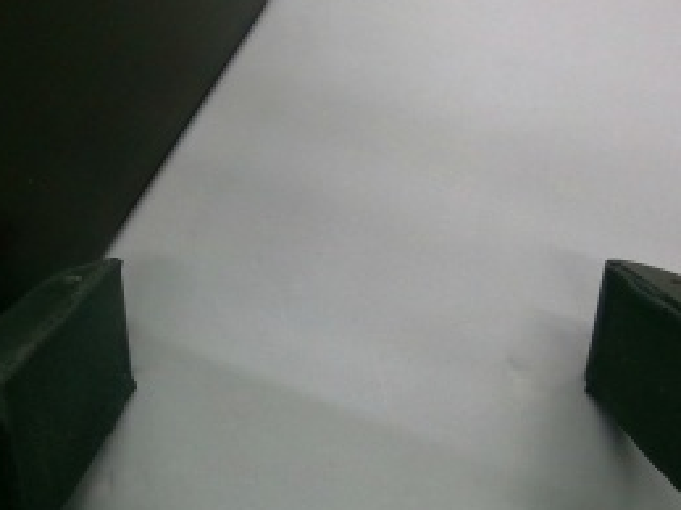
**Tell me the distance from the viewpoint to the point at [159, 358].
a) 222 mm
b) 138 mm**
b)

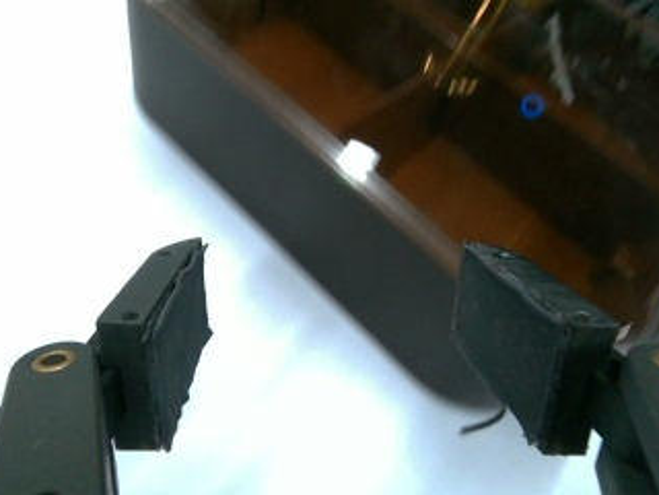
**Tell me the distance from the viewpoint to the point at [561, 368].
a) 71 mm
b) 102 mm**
a)

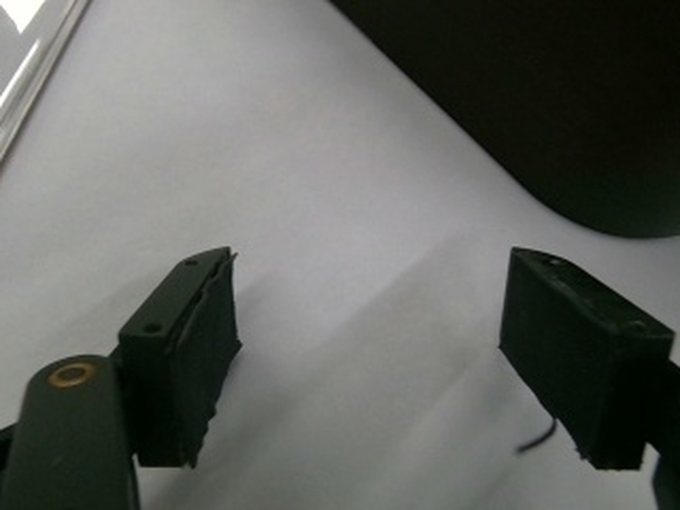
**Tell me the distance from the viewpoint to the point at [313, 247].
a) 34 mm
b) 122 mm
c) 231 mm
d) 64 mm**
b)

